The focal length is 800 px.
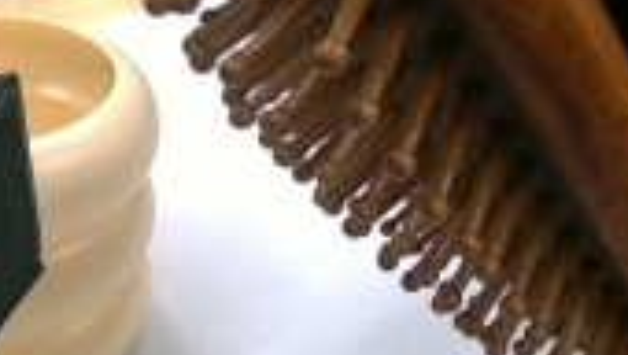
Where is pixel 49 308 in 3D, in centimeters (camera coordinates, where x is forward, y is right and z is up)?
(23.6, -7.5, -3.7)

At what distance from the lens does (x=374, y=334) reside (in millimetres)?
311

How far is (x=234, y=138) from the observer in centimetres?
40.5

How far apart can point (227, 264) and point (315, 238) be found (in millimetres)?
43

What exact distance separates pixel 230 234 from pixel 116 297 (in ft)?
0.289

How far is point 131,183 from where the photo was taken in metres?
0.237

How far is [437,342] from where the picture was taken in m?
0.312

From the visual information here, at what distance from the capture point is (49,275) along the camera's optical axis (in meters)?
0.230

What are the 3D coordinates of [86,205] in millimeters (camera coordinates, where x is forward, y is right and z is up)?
(224, -62, -7)

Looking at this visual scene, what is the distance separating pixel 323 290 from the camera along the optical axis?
326 millimetres

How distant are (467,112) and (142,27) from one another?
413 mm

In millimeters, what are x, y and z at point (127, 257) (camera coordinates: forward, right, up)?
(254, -57, -24)

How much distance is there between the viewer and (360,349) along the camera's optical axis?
304 millimetres

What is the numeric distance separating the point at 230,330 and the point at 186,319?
0.017m

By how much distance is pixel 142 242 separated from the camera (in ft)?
0.852

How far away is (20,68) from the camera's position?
0.880 ft
